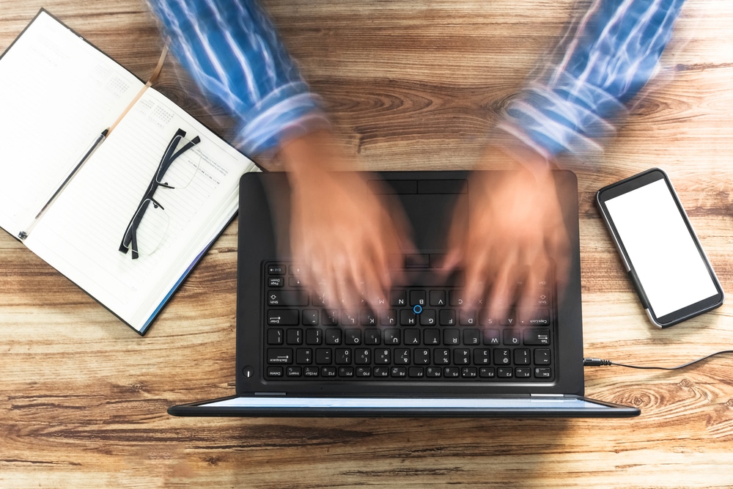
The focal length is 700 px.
What's the physical length of the laptop located at (402,335)?
15.1 inches

larger object among the smartphone and the laptop keyboard?
The laptop keyboard

Could you tell me the width of the notebook page located at (120,196)?
5.6 inches

Find the true width of the smartphone.
2.9 inches

How long is it, the eyeglasses?
5.4 inches

